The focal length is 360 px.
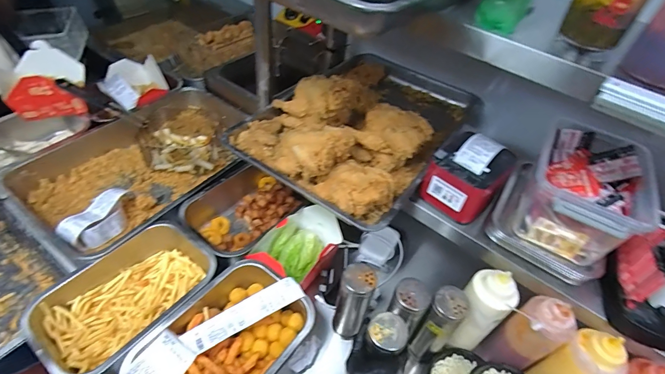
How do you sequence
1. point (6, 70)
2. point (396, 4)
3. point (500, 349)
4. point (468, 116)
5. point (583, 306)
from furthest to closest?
point (6, 70)
point (468, 116)
point (500, 349)
point (583, 306)
point (396, 4)

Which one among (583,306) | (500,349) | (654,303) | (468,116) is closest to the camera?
(654,303)

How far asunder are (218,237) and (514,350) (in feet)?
2.257

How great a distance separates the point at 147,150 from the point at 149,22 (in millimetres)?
1061

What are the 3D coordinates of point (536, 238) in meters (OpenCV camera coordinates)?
(0.363, 0.091, 0.637)

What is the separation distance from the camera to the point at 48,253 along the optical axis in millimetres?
855

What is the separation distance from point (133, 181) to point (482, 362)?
0.987 meters

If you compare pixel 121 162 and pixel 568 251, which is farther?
pixel 121 162

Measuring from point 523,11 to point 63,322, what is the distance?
0.949m

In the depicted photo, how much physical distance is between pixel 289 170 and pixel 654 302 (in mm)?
631

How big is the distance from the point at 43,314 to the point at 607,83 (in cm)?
97.3

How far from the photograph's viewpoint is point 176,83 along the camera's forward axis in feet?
4.151

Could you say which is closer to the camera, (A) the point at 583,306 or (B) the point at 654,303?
(B) the point at 654,303

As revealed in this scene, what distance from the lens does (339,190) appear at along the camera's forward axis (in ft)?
2.128

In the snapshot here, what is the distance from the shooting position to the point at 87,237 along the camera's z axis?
2.712ft

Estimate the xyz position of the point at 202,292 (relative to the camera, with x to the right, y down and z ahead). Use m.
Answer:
(-0.255, 0.208, 0.701)

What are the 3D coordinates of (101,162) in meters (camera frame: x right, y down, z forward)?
(-0.668, -0.071, 1.034)

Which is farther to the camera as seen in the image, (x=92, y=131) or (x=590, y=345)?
(x=92, y=131)

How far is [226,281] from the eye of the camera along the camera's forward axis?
0.743 metres

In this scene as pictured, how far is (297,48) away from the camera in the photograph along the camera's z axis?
127.4 centimetres

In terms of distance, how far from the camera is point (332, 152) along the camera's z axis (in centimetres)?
65.9

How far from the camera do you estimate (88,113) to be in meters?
1.068

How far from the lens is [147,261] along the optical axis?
0.817 m
